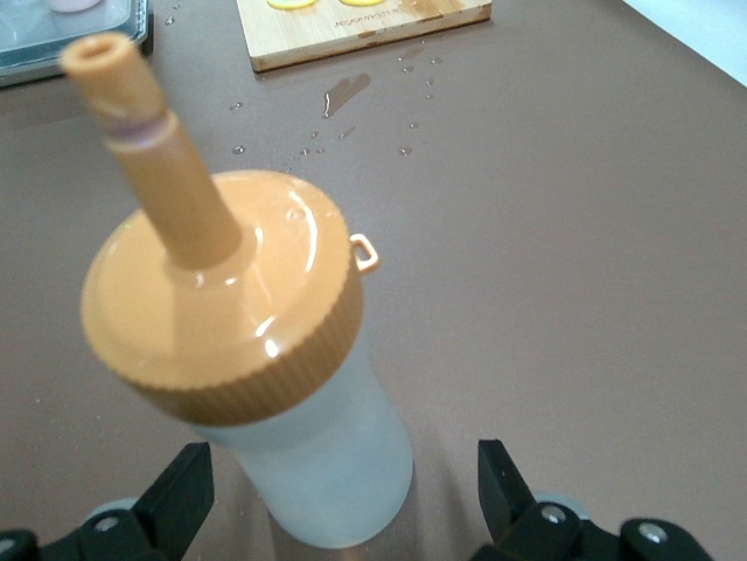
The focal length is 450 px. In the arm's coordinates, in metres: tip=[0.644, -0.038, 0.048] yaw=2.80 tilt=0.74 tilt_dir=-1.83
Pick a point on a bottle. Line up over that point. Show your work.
Bottle: at (264, 376)
Where the gripper would land: (346, 446)
Gap right in the picture: about -0.001 m
Gap up in the picture: about -0.014 m, after correcting for the viewing angle (in raw pixels, the point is above the landing spot)
Picture right, in the arm's axes = (cos(yaw), sin(yaw)) = (cos(2.80), sin(2.80)) = (-0.942, 0.335)
Picture up, in the arm's axes = (-sin(yaw), cos(yaw)) = (-0.335, -0.942)
Move = gap right * picture right + gap up * picture up = -0.001 * (-0.942, 0.335) + (-0.014) * (-0.335, -0.942) = (0.006, 0.013) m
Target = tip + move = (0.644, -0.038) + (0.006, 0.013) = (0.650, -0.025) m
Distance to move = sqrt(0.006^2 + 0.013^2) = 0.014 m
Already lined up (within 0.02 m)? 0.014 < 0.02, so yes
